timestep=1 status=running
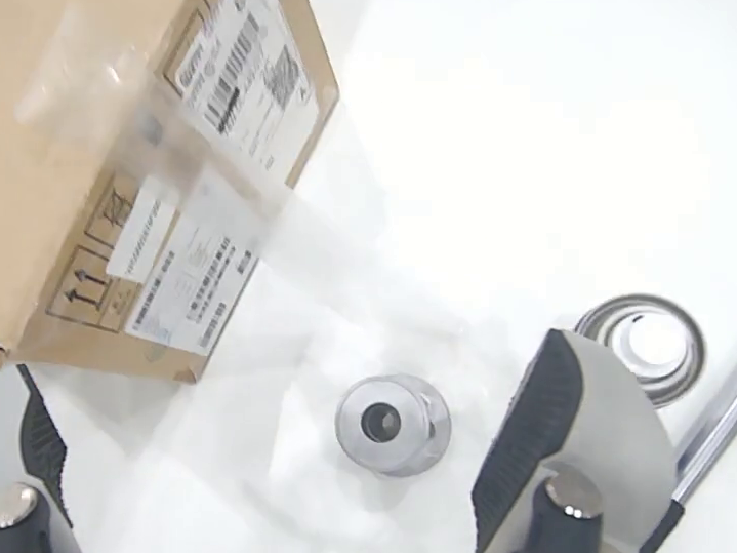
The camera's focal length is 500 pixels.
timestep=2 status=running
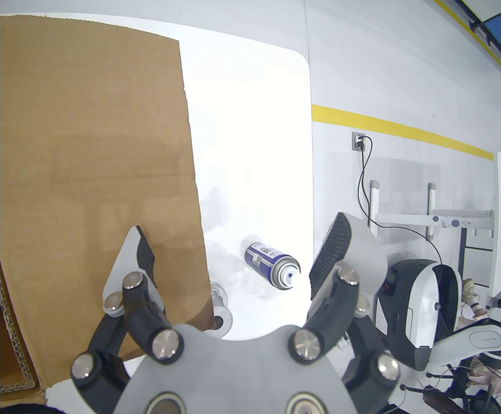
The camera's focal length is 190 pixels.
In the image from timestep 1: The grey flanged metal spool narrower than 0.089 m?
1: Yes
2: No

1

